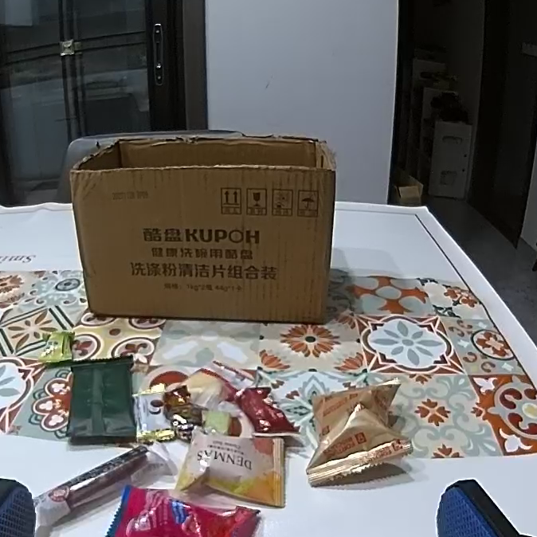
**Between the gold packet at (359, 436) and the dark green packet at (103, 414), which would min() with key set to pixel x return, the gold packet at (359, 436) or the dark green packet at (103, 414)?**
the dark green packet

**If the cardboard box at (213, 227) and the dark green packet at (103, 414) were each packed in a box cut exactly to size, which box would the dark green packet at (103, 414) go into, the smaller box or the bigger box?**
the smaller box

**Imagine a barrier running down the right edge of the frame. Which would be nearer to it sideways, the gold packet at (359, 436) or the red packet at (151, 523)?**
the gold packet

**Centered and lined up on top of the dark green packet at (103, 414), would the cardboard box at (213, 227) extend past both ends of it?**
yes

